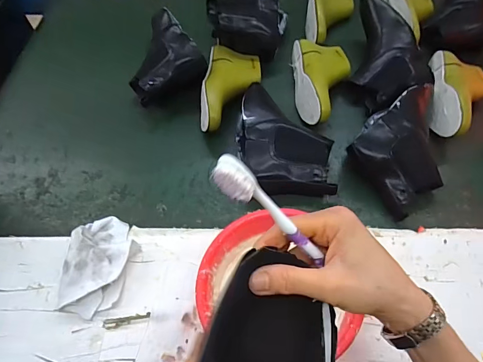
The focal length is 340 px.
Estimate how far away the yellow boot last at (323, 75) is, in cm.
67.0
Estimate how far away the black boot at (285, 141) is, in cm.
60.4
